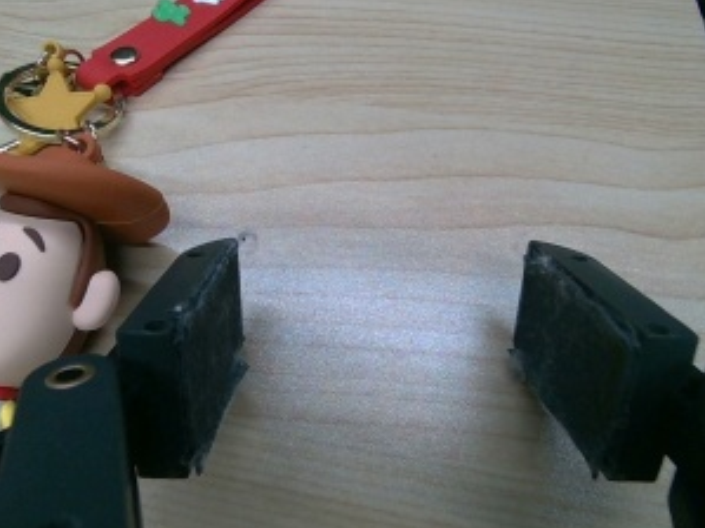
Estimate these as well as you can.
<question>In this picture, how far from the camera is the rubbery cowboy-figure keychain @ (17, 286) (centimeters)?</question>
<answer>8.5 cm</answer>
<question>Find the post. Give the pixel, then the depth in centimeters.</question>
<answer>Not visible</answer>
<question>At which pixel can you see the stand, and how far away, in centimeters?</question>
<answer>Not in this picture</answer>
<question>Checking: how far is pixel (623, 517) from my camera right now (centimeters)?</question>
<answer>9.4 cm</answer>
